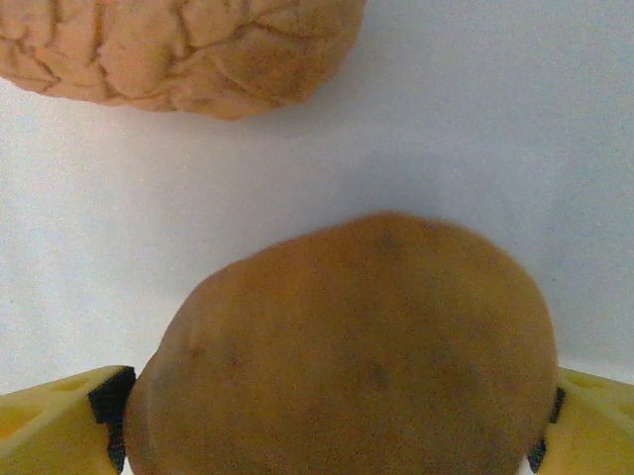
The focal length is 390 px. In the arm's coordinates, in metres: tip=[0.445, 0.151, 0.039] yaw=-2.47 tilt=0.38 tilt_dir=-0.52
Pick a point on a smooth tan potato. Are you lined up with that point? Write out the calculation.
Smooth tan potato: pixel (346, 326)
Where the gripper would land: (324, 385)
Gap right in the picture: about 0.006 m
Gap up in the picture: about 0.019 m
Picture right, in the arm's axes = (cos(yaw), sin(yaw)) = (cos(-2.47), sin(-2.47)) = (-0.783, -0.622)
Picture up, in the arm's axes = (-sin(yaw), cos(yaw)) = (0.622, -0.783)
Move = gap right * picture right + gap up * picture up = 0.006 * (-0.783, -0.622) + 0.019 * (0.622, -0.783) = (0.007, -0.019) m
Goal = tip + move = (0.445, 0.151) + (0.007, -0.019) = (0.452, 0.132) m
Distance to move = sqrt(0.007^2 + (-0.019)^2) = 0.02025 m
Lined up (within 0.02 m)? 0.02025 >= 0.02, so no
